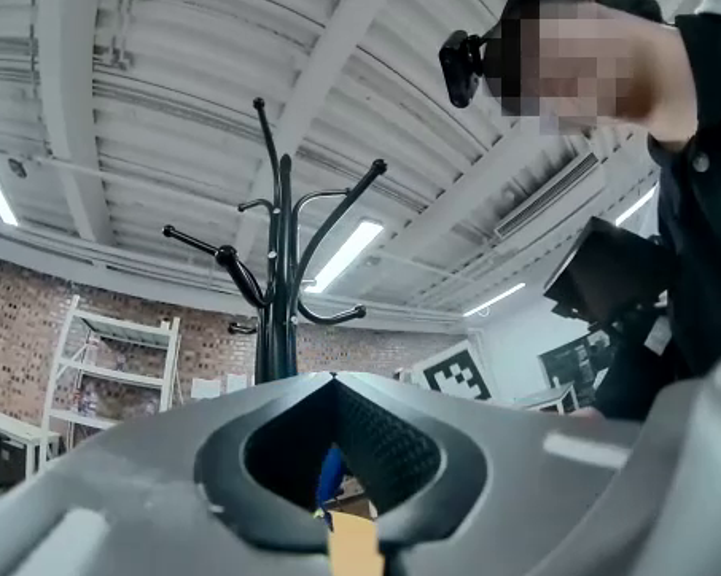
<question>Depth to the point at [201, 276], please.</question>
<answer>Maybe 2.32 meters.</answer>
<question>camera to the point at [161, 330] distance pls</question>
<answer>Somewhere near 1.70 meters.</answer>
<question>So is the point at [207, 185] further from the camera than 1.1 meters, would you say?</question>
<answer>Yes</answer>
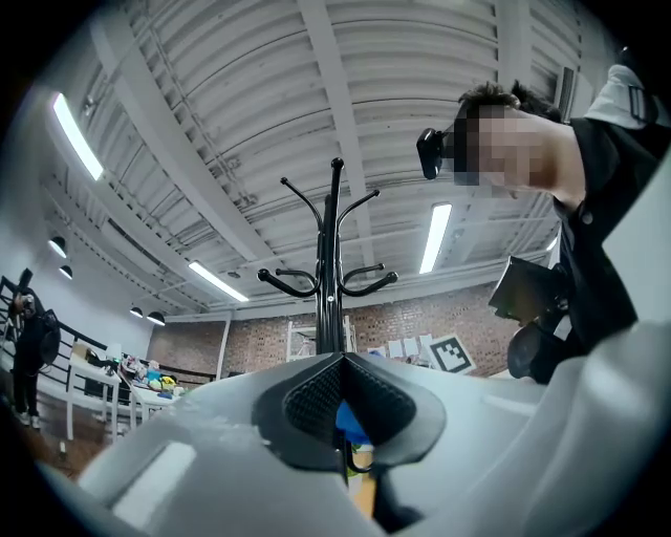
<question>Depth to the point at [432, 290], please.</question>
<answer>Maybe 2.85 meters.</answer>
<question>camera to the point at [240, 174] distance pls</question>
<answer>Somewhere near 1.41 meters.</answer>
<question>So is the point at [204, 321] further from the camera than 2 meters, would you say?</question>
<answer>Yes</answer>
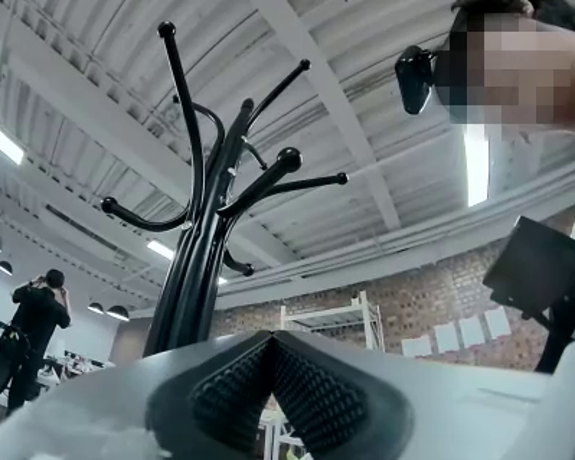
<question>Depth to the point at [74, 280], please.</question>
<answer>Maybe 3.32 meters.</answer>
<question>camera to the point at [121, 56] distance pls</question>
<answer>Somewhere near 1.16 meters.</answer>
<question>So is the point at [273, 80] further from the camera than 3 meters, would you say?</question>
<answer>No</answer>
